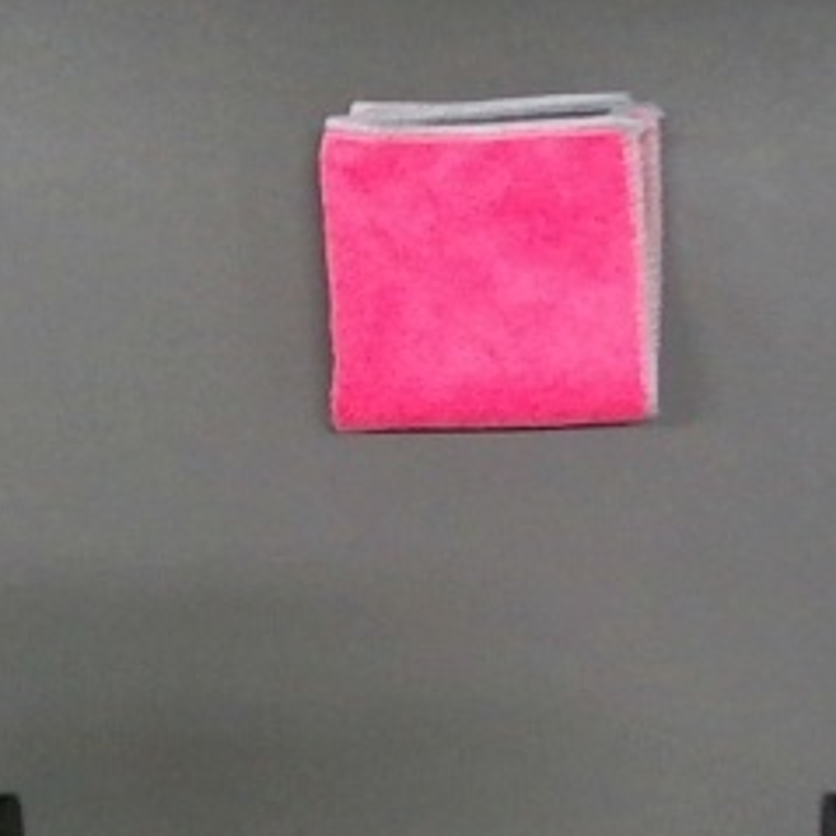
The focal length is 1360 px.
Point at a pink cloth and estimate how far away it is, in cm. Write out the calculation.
Pixel: (494, 225)
Edge pixels: (330, 269), (655, 258)
Size in pixels = sqrt((655 - 330)^2 + (269 - 258)^2) = 325 px
Actual size: about 11.9 cm
Distance = focal length * actual size / size in pixels = 1360 * 11.9 / 325 = 49.8 cm
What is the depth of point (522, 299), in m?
0.49
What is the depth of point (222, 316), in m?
0.52
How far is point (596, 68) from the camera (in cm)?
50.4
